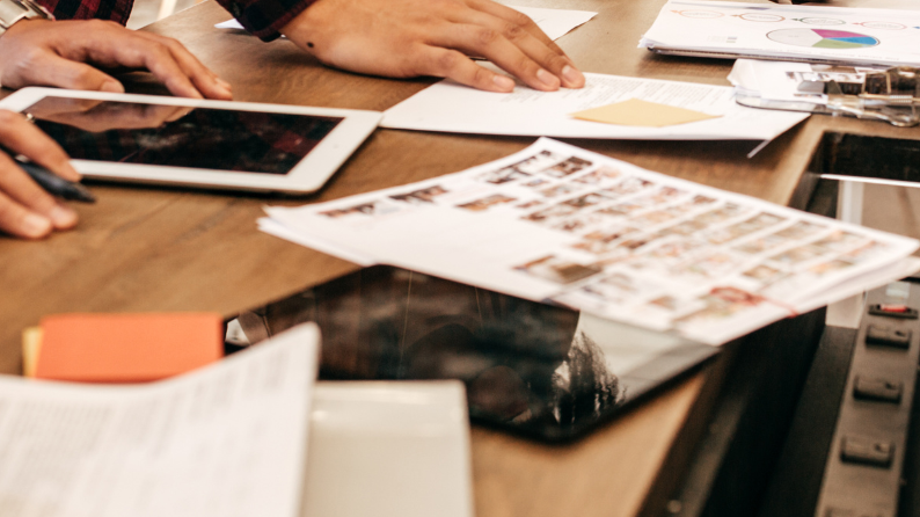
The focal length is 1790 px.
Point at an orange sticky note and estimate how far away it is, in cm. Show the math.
Location: (128, 346)
Endpoints: (38, 350), (223, 340)
Size in the image = √((223 − 38)² + (350 − 340)²) = 185 px
Physical size ≈ 8.0 cm
Depth = focal length × physical size / size in the image = 1790 × 8.0 / 185 = 77.4 cm
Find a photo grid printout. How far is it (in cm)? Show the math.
Location: (607, 244)
Endpoints: (269, 212), (914, 266)
Size in the image = √((914 − 269)² + (266 − 212)²) = 647 px
Physical size ≈ 33.3 cm
Depth = focal length × physical size / size in the image = 1790 × 33.3 / 647 = 92.1 cm
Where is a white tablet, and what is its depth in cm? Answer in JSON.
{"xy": [198, 137], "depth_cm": 106.5}
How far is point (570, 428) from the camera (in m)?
0.74
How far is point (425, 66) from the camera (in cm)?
124.6
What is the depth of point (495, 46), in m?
1.24
